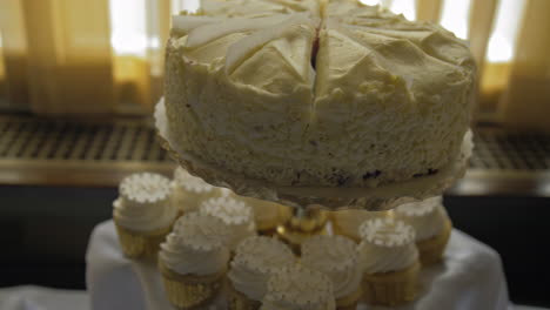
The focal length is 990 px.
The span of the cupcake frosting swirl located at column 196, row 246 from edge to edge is 6.7 cm.
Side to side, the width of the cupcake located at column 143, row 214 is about 6.0 cm.
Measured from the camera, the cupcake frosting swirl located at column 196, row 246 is 88.2 cm away.
